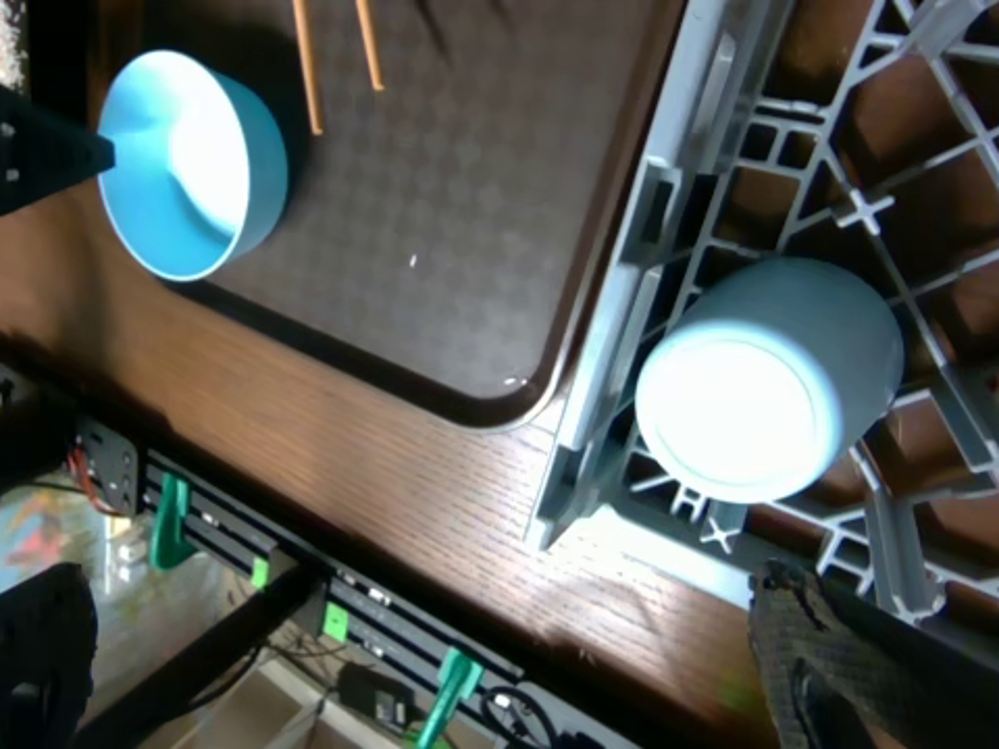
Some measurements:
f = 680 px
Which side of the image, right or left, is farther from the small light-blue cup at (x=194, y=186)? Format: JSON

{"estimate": "right"}

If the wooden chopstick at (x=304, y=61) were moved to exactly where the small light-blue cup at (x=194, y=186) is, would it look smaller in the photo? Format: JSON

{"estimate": "yes"}

